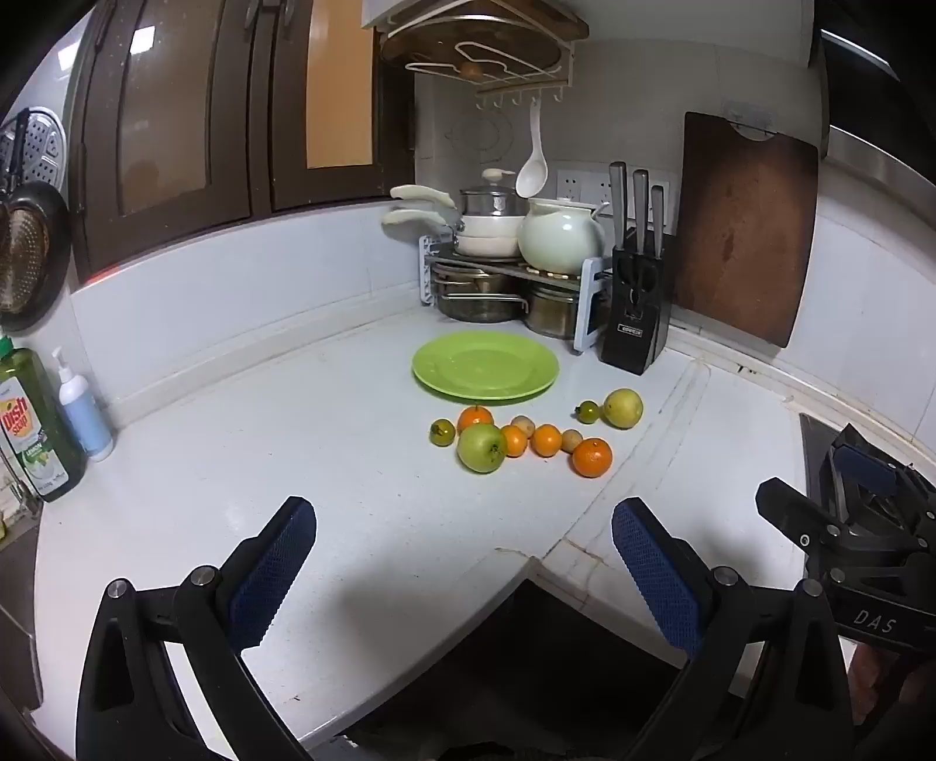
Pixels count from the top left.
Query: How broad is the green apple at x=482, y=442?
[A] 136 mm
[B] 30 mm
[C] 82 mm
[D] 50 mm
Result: D
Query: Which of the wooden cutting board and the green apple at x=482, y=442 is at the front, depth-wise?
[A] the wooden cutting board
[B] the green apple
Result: B
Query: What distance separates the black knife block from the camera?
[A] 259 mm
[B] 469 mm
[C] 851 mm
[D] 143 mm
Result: B
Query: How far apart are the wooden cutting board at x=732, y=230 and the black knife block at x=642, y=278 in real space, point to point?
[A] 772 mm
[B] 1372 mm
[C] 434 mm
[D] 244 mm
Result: D
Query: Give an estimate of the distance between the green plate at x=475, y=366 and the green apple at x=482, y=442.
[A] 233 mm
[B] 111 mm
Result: A
